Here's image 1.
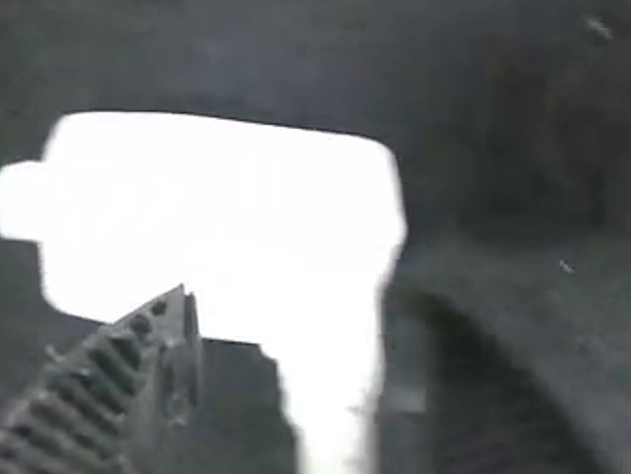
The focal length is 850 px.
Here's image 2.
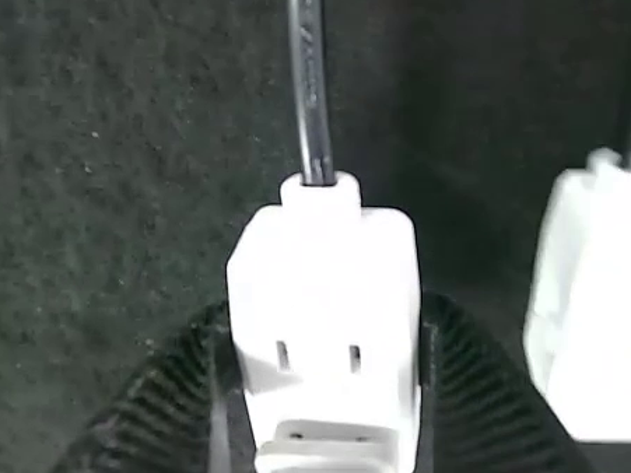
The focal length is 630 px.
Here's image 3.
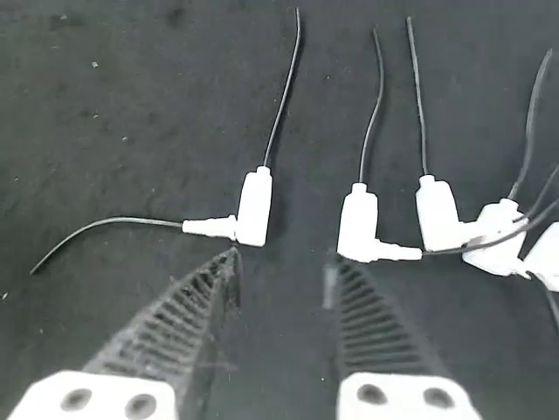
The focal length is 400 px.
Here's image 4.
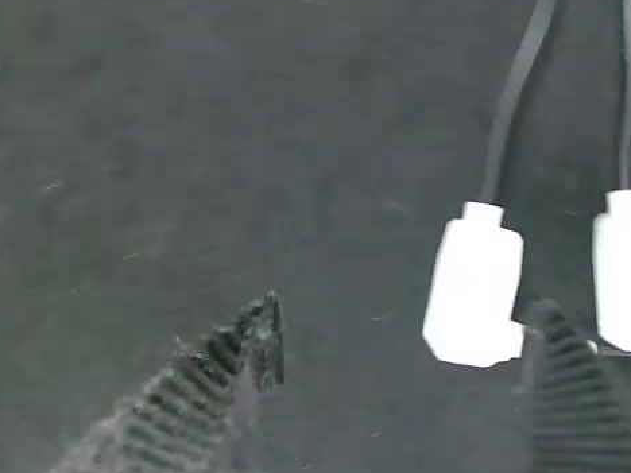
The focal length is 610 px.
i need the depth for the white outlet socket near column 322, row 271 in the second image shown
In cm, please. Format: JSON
{"value_cm": 10.7}
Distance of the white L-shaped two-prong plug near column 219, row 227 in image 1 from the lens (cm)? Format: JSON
{"value_cm": 12.6}
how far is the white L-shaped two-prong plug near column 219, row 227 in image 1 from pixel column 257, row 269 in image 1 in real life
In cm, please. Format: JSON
{"value_cm": 0.9}
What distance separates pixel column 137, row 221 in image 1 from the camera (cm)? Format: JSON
{"value_cm": 12.7}
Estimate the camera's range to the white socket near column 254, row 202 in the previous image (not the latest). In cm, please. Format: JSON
{"value_cm": 28.2}
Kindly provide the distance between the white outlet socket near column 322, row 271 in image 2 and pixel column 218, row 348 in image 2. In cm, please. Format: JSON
{"value_cm": 2.4}
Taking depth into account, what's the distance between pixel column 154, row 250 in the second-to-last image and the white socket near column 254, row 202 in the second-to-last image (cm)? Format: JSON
{"value_cm": 8.7}
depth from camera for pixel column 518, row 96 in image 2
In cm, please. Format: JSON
{"value_cm": 12.1}
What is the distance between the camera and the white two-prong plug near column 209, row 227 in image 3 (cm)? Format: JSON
{"value_cm": 29.2}
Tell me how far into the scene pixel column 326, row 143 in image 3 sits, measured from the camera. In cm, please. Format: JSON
{"value_cm": 30.9}
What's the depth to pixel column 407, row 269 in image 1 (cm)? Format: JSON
{"value_cm": 14.9}
